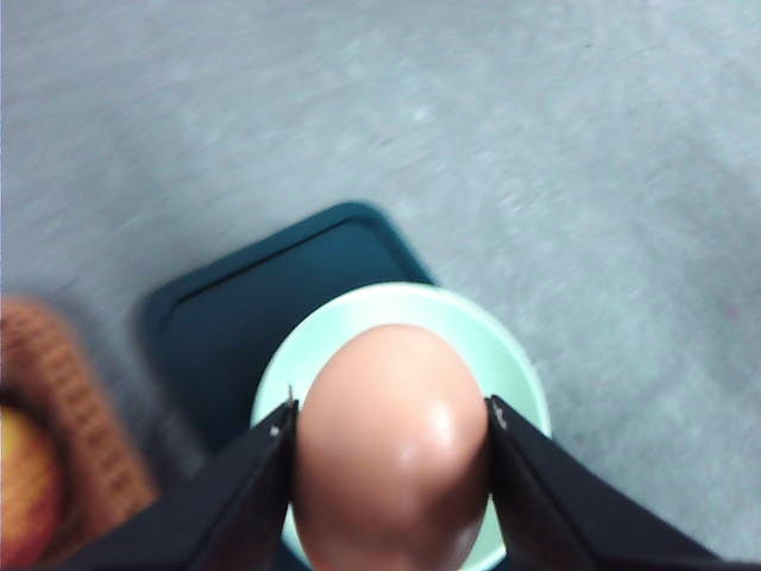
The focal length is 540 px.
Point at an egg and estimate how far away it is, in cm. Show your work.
Position in the image: (392, 470)
Opposite edges: (296, 447), (485, 447)
Span in the image = 485 − 296 = 189 px
True span ≈ 3.9 cm
Depth = focal length × true span ÷ span in the image = 540 × 3.9 ÷ 189 = 11.1 cm
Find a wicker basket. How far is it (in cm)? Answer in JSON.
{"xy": [49, 375], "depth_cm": 23.2}
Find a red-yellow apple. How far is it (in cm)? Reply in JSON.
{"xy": [30, 469], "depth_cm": 21.4}
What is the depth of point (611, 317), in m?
0.372
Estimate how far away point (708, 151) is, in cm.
46.1
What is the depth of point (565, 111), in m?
0.454
